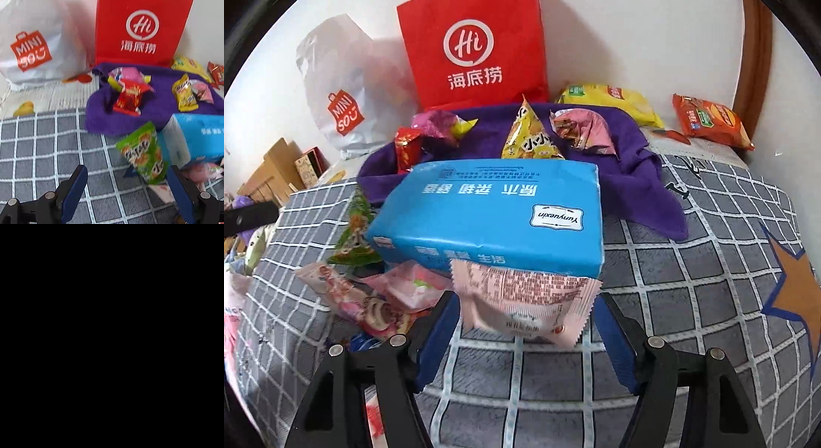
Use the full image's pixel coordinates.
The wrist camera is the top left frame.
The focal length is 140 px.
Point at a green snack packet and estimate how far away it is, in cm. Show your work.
Position in the image: (143, 153)
Opposite edges: (132, 132), (164, 180)
Size in the image = √((164 − 132)² + (180 − 132)²) = 58 px
Physical size ≈ 8.4 cm
Distance = focal length × physical size / size in the image = 140 × 8.4 / 58 = 20.3 cm
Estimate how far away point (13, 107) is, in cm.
25.0
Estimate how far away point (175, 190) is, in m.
0.094
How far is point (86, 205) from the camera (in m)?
0.170
